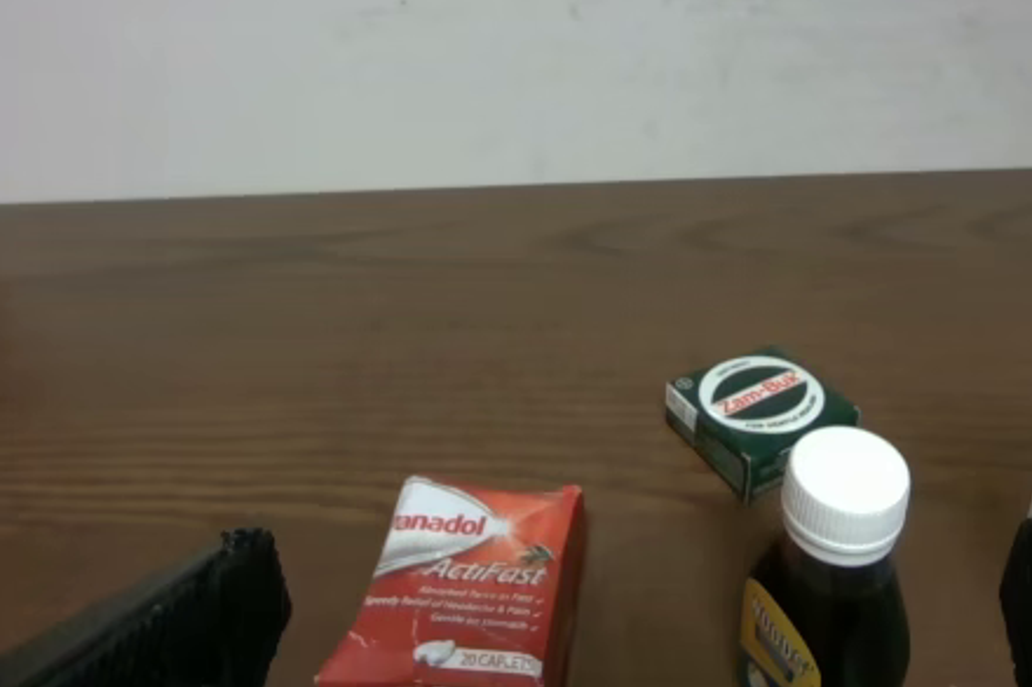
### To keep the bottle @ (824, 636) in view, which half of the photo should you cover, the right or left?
left

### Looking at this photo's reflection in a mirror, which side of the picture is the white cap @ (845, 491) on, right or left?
left

